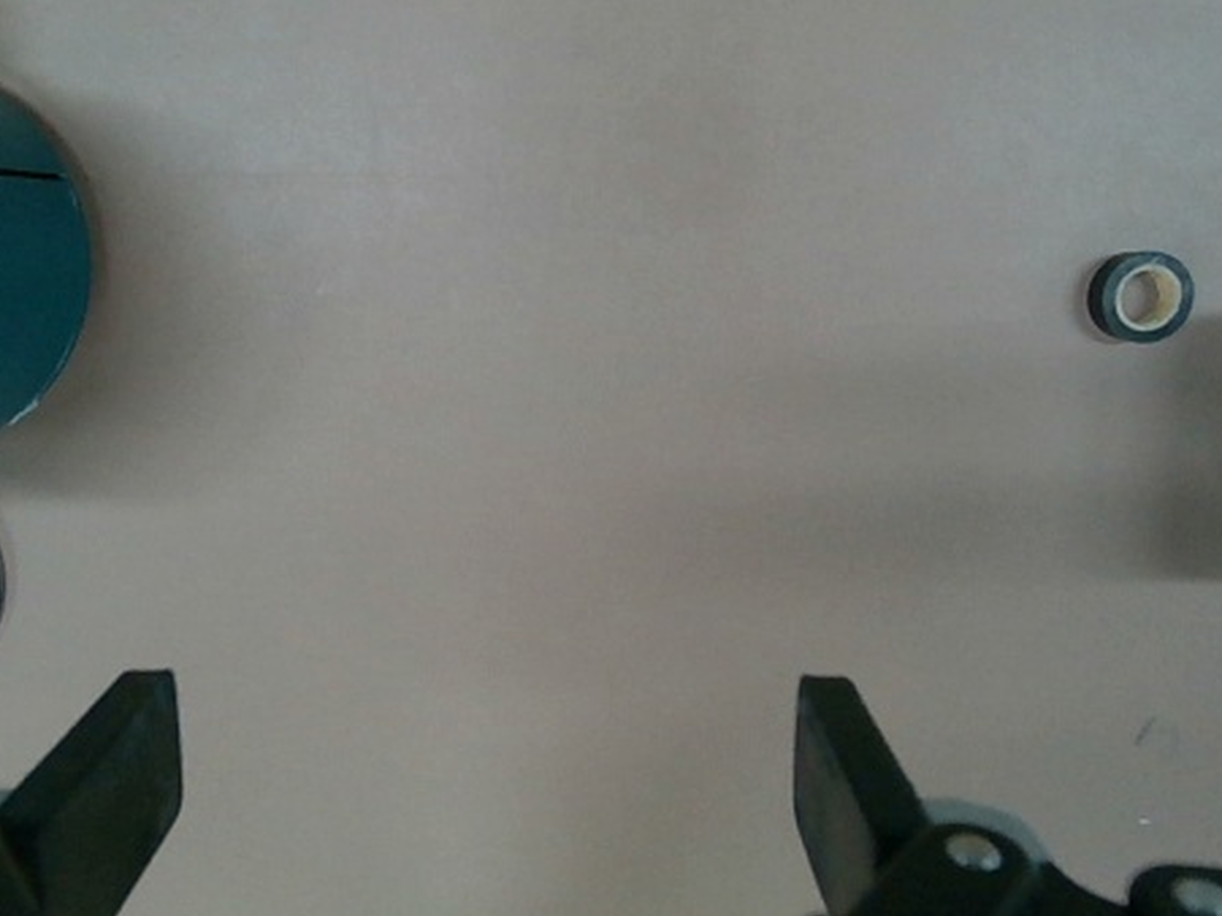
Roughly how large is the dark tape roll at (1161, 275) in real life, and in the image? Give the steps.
True size ≈ 6.0 cm
Edge pixels: (1087, 298), (1193, 298)
Apparent size = 1193 − 1087 = 106 px
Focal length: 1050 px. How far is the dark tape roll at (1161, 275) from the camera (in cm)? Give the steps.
Distance from the camera = focal length × true size ÷ apparent size = 1050 × 6.0 ÷ 106 = 59.4 cm
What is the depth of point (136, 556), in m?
0.645
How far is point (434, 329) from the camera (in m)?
0.627
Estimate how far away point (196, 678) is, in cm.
65.2
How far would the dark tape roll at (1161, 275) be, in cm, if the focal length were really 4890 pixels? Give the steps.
Distance from the camera = focal length × true size ÷ apparent size = 4890 × 6.0 ÷ 106 = 276.8 cm
